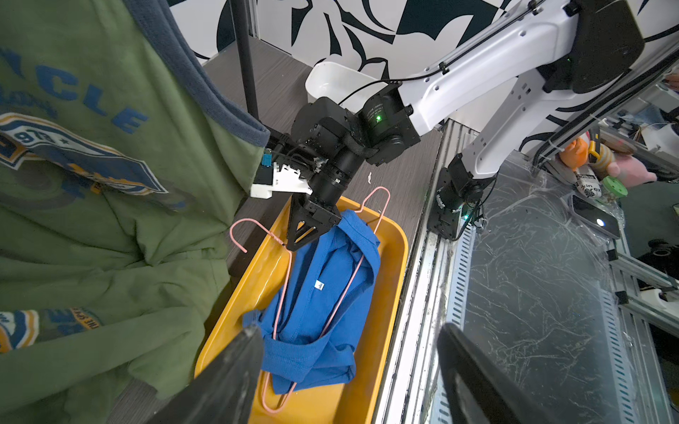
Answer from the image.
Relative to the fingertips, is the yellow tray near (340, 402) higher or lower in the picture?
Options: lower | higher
lower
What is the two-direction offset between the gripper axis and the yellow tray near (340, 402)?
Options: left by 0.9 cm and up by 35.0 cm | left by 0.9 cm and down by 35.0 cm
left by 0.9 cm and down by 35.0 cm
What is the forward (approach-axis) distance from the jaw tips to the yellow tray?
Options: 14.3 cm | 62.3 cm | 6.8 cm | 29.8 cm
14.3 cm
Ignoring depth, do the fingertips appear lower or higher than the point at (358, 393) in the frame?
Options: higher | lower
higher
